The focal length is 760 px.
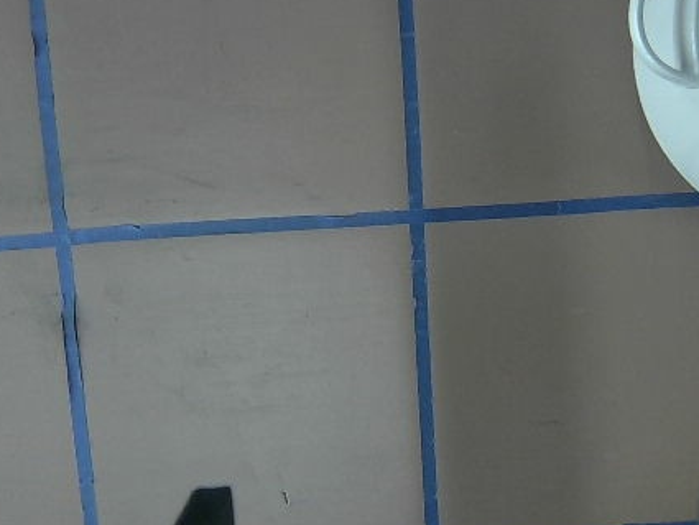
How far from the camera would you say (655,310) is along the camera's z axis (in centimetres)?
52.0

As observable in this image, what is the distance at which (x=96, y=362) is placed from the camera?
54.2cm

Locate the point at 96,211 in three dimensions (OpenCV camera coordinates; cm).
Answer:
(-17.0, -3.5, 52.5)

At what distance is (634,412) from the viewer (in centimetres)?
53.2

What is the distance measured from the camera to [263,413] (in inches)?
21.37

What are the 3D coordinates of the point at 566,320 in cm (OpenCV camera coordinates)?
(15.1, 4.0, 52.3)

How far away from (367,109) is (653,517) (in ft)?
1.166

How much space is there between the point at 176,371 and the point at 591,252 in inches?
11.72

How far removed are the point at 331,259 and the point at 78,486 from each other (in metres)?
0.240

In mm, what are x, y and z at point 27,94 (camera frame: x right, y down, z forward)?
(-213, -111, 514)

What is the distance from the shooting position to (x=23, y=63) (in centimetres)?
51.1

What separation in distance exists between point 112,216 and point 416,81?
224 millimetres

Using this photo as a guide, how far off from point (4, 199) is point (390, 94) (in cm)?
26.9

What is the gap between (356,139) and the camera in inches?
20.06

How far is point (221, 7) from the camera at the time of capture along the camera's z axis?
19.68 inches

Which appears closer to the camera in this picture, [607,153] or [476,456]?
[607,153]

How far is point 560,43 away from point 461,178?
111 mm

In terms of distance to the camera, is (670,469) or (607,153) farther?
(670,469)

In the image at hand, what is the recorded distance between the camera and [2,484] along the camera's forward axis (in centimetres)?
55.8

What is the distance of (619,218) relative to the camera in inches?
20.10
